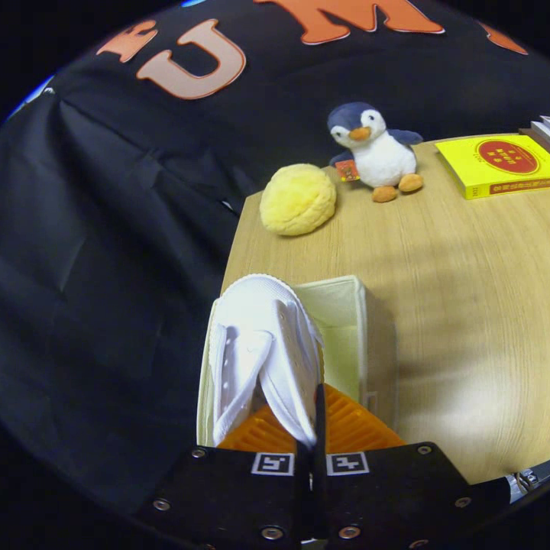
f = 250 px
[INFO] the penguin toy at (376,151) depth from viewpoint: 15 inches
[INFO] the table at (485,260) → the white canvas shoe at (260,347) length: 14 inches
[INFO] breadth of the yellow plush ball at (298,200): 6 inches
[INFO] foreground pick, the yellow book at (501,164) vs the white canvas shoe at (260,347): the white canvas shoe
